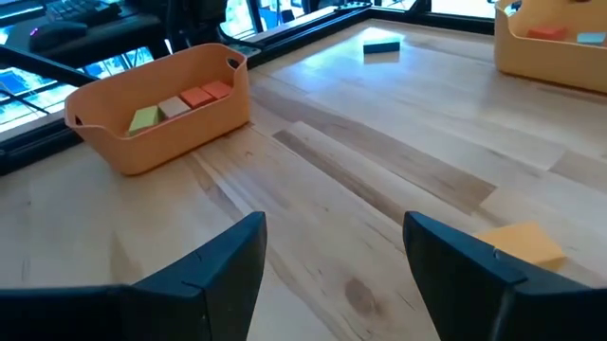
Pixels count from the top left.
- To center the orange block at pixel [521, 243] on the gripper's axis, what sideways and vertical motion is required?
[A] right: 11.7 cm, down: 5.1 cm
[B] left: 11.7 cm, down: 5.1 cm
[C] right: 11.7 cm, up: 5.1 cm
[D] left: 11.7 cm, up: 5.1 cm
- A
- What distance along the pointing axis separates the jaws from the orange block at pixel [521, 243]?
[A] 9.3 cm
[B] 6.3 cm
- B
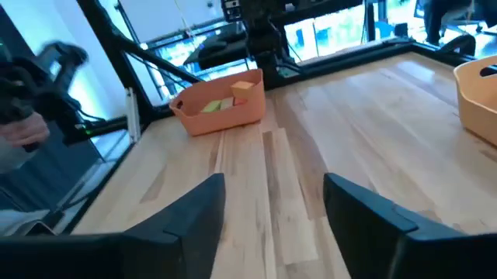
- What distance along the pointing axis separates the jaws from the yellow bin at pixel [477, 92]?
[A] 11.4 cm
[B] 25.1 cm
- B
